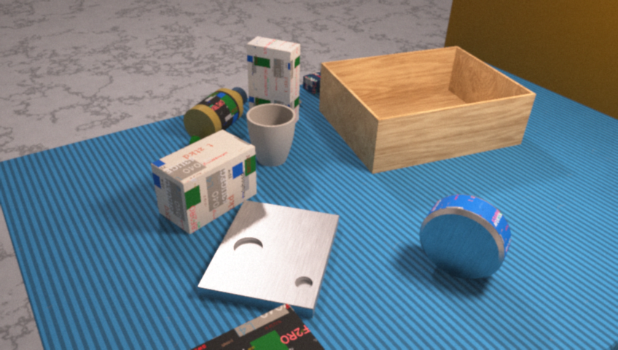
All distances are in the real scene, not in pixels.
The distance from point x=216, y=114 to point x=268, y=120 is 3.0 inches.
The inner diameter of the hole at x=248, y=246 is 1.2 inches.
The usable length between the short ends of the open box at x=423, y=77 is 9.3 inches.
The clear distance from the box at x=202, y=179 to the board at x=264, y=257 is 0.4 inches.
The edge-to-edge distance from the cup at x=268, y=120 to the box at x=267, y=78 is 2.1 inches.
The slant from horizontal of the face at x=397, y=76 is 90°.
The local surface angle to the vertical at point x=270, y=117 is 5°.
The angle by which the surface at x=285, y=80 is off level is 90°.
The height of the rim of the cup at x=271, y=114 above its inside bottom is 2.6 inches.
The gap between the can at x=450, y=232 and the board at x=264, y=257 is 3.6 inches.
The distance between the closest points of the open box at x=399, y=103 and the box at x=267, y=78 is 1.7 inches.
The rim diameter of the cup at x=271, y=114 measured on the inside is 2.3 inches.
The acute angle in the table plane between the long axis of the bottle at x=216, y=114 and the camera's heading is 23°.
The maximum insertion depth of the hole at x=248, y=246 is 0.2 inches.
